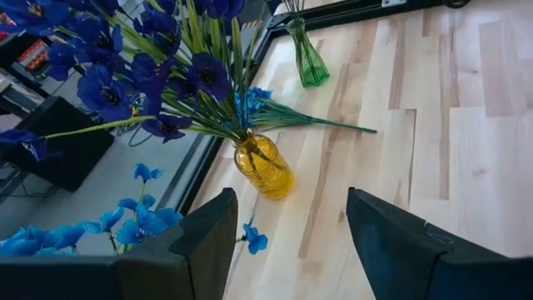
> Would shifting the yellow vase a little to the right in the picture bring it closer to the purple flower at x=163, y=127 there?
No.
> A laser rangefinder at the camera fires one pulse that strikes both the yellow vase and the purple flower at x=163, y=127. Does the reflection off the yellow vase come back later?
Yes.
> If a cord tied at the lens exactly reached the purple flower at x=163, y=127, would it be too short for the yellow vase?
Yes.
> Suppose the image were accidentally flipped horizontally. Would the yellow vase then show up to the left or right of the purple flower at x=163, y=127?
Left.
